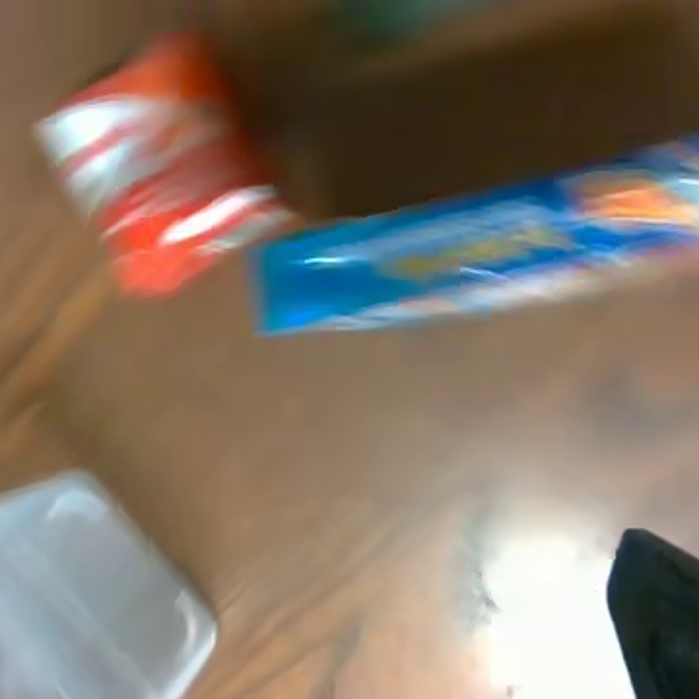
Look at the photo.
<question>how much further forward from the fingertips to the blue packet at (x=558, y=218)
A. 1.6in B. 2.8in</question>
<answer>B</answer>
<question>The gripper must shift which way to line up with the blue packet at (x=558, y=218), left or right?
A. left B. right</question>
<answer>B</answer>
